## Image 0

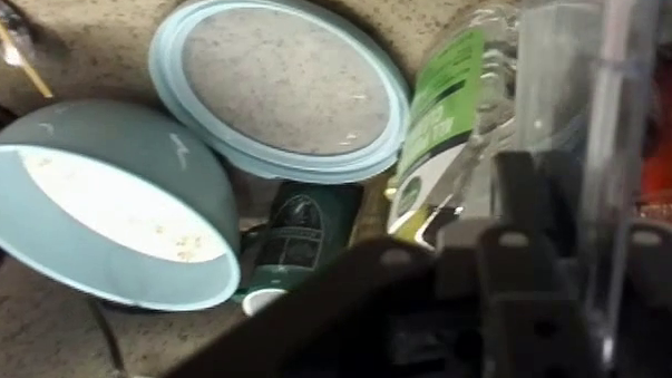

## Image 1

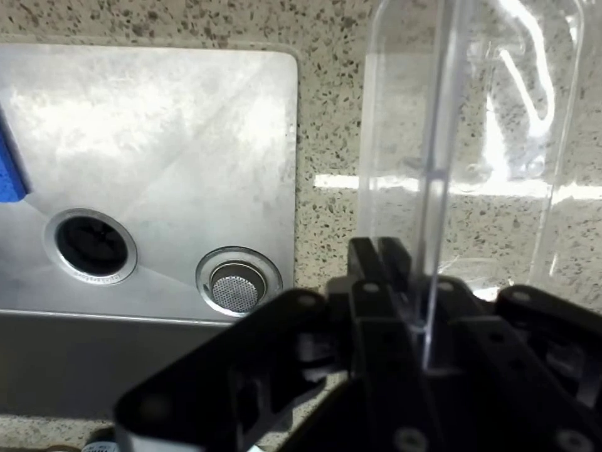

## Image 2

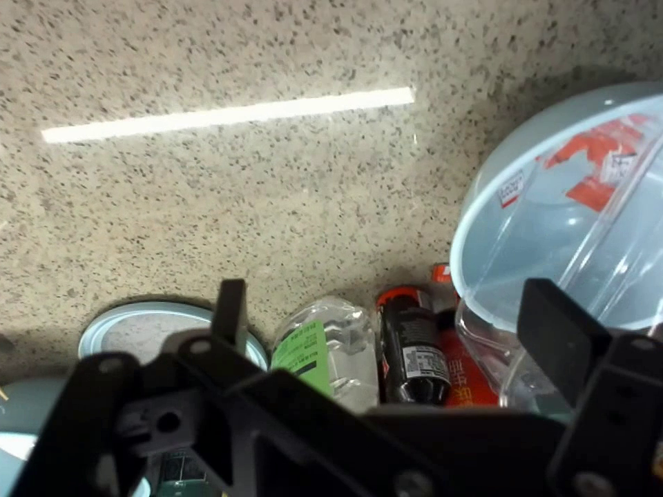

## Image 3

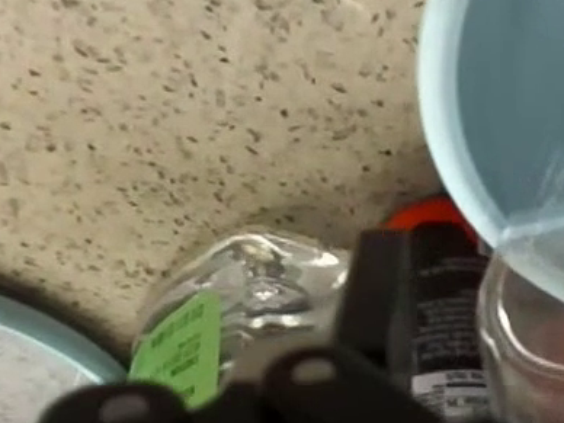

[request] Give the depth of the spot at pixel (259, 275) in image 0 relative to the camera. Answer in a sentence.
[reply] From where the picture was taken, the spot at pixel (259, 275) in image 0 is about 0.63 meters away.
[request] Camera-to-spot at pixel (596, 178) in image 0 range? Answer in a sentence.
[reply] The distance from the camera to the spot at pixel (596, 178) in image 0 is 0.13 meters.
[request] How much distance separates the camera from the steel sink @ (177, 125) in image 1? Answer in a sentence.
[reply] The picture puts the steel sink @ (177, 125) in image 1 at a depth of 0.48 meters.
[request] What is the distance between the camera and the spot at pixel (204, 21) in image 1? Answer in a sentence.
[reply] The spot at pixel (204, 21) in image 1 appears at a camera distance of 0.28 meters.
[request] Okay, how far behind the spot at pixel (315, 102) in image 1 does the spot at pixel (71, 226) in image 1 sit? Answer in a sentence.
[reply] Behind the spot at pixel (315, 102) in image 1, at a greater camera distance, sits the spot at pixel (71, 226) in image 1, by 0.26 meters.
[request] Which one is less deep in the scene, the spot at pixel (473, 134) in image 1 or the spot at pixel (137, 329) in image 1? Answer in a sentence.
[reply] Of the two, the spot at pixel (473, 134) in image 1 and the spot at pixel (137, 329) in image 1, the one nearest the camera is the spot at pixel (473, 134) in image 1.
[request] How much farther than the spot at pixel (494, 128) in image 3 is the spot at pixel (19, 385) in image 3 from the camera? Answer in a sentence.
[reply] The spot at pixel (19, 385) in image 3 is more remote from the camera than the spot at pixel (494, 128) in image 3 by 0.25 meters.
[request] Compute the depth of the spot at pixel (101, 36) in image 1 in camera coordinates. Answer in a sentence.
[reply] The spot at pixel (101, 36) in image 1 appears at a camera distance of 0.29 meters.
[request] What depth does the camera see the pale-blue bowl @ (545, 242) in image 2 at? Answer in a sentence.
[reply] The pale-blue bowl @ (545, 242) in image 2 has a depth from the camera of 0.36 meters.
